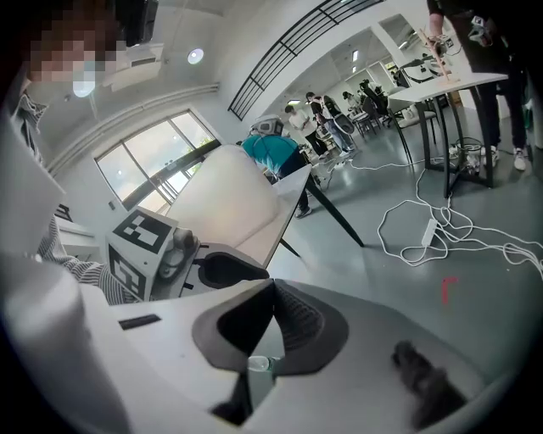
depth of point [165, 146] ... 296.3 cm
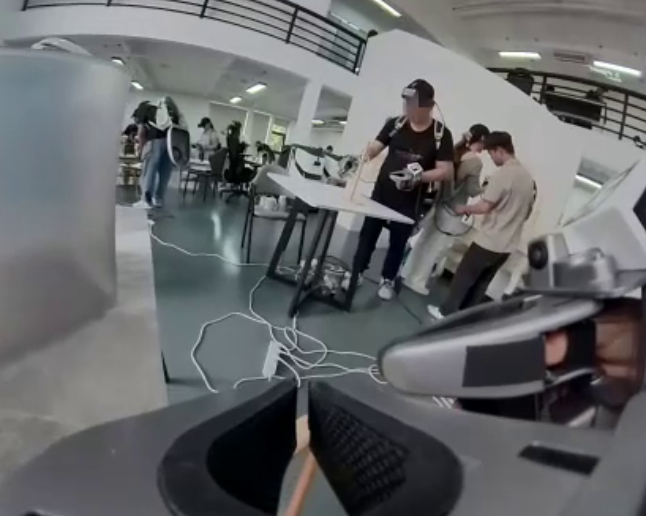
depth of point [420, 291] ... 241.6 cm
